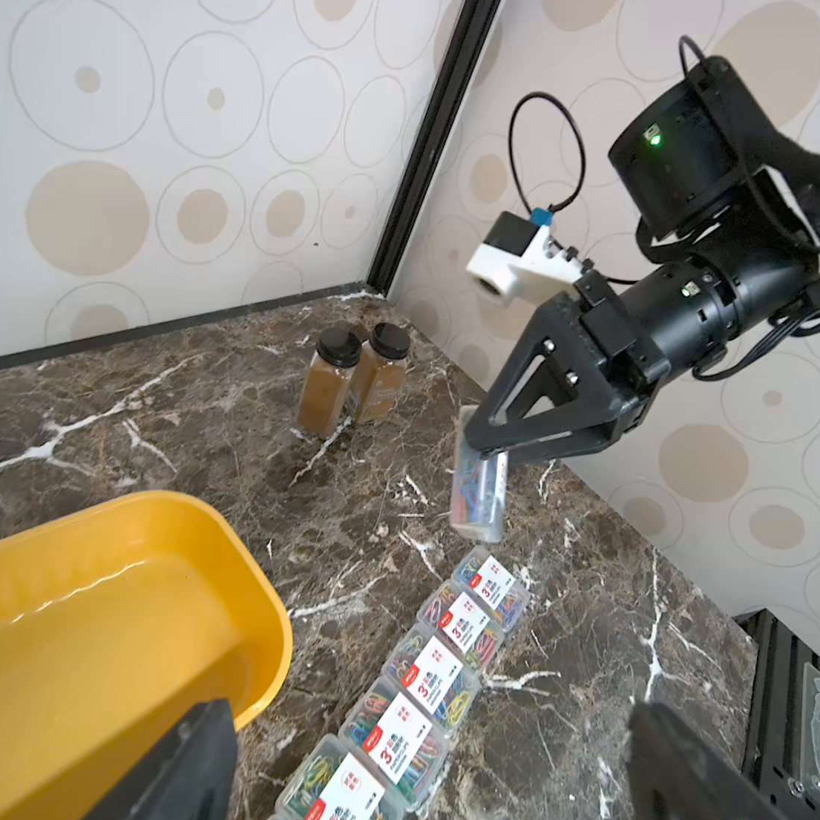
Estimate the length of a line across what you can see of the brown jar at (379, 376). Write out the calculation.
Real span ≈ 10.8 cm
Endpoints: (364, 422), (396, 326)
Span in pixels = sqrt((396 - 364)^2 + (422 - 326)^2) = 101 px
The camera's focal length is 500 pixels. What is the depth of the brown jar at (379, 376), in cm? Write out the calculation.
Distance = focal length * real span / span in pixels = 500 * 10.8 / 101 = 53.5 cm
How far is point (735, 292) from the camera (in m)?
0.262
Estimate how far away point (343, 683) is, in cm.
38.3
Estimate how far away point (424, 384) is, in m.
0.678
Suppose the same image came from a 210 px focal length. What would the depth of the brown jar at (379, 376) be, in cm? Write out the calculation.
Distance = focal length * real span / span in pixels = 210 * 10.8 / 101 = 22.5 cm
